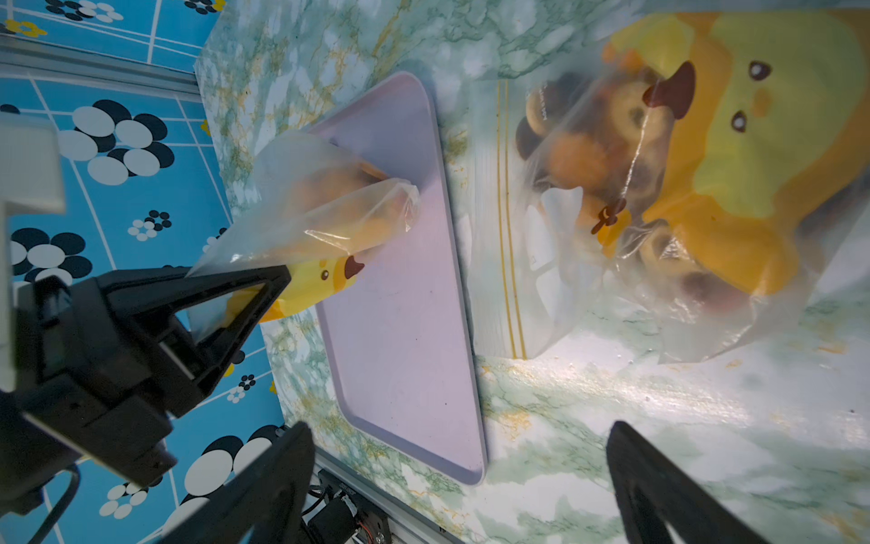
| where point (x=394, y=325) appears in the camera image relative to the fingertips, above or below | above |
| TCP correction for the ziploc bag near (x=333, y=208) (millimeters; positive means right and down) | (-86, -26) |
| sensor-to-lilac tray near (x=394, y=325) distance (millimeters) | 346 |
